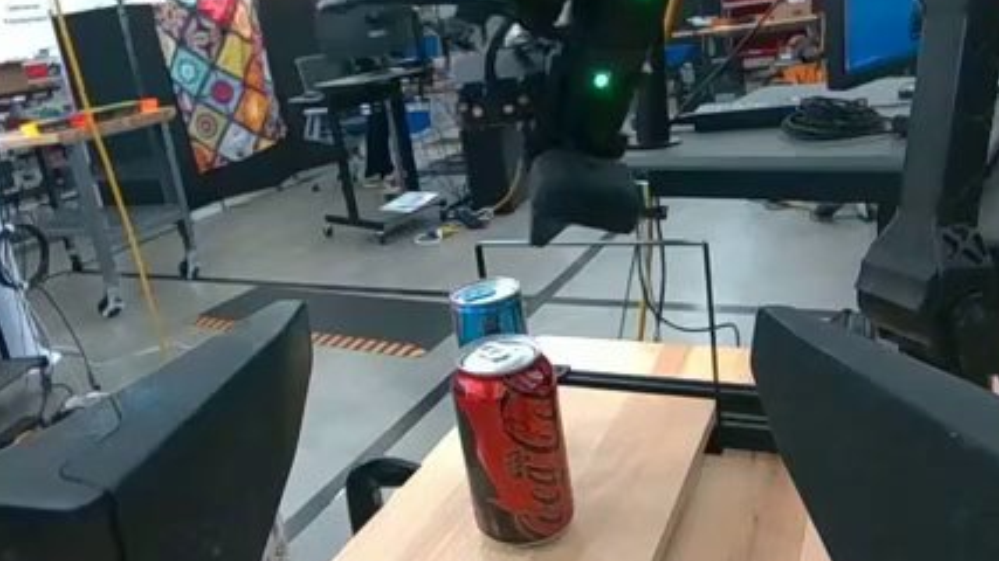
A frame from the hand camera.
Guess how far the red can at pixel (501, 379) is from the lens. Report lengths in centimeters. 45.2cm.
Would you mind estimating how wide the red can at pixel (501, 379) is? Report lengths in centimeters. 6.1cm.
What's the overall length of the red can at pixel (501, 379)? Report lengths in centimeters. 13.0cm.
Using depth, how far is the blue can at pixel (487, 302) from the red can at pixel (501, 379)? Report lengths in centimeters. 9.3cm.
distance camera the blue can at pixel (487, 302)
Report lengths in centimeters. 53.8cm.
